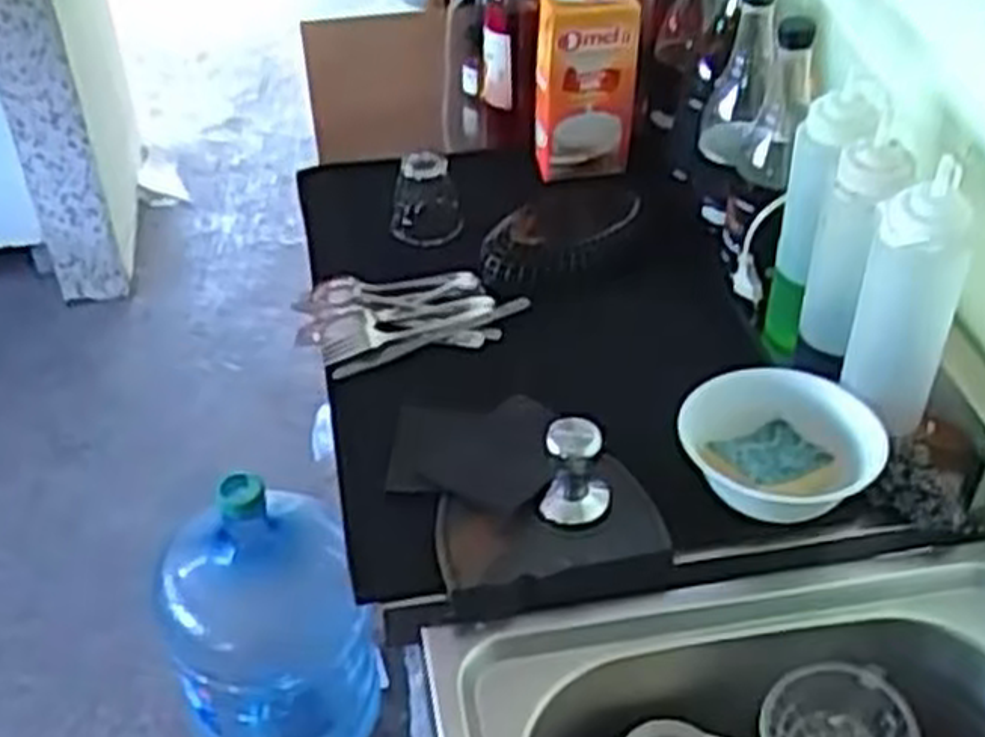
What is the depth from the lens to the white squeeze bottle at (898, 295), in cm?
93.9
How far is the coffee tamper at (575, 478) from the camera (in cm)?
91.9
